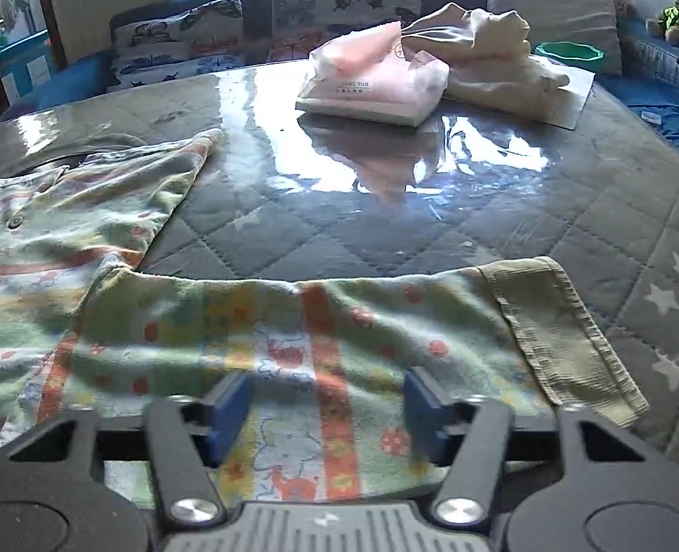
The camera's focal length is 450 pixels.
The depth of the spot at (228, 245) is 25cm.
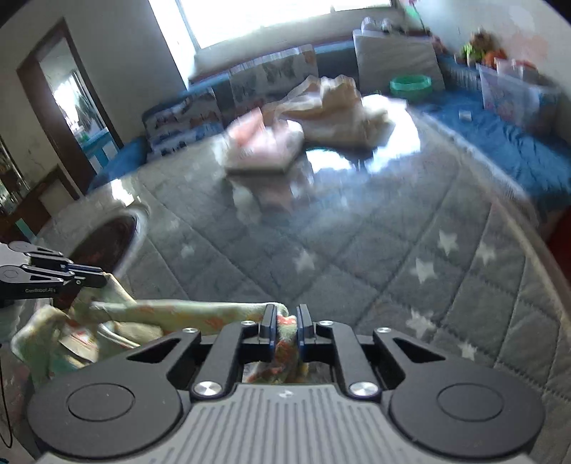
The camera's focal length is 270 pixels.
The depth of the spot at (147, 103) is 173cm.
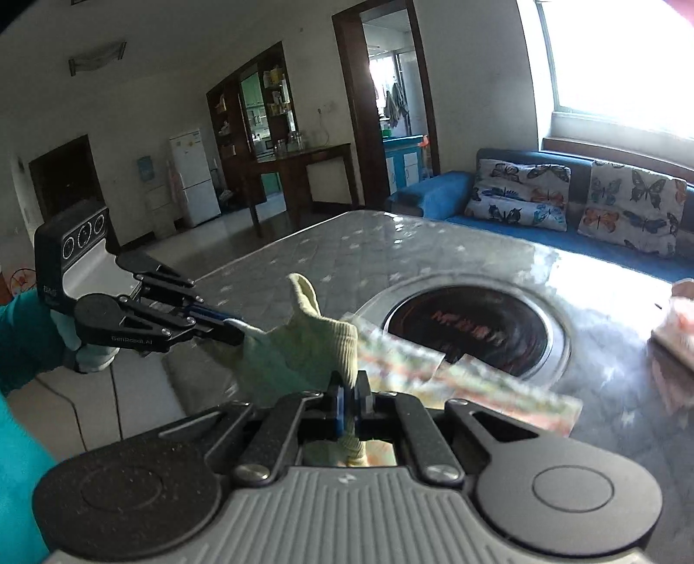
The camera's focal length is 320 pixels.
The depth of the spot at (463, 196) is 181cm.
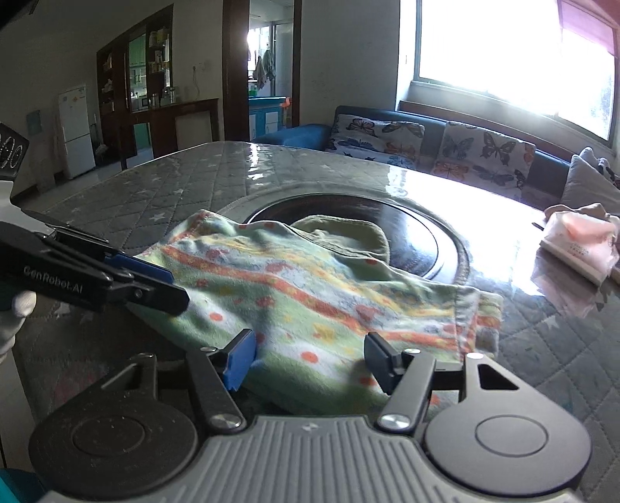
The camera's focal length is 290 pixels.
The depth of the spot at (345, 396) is 14cm.
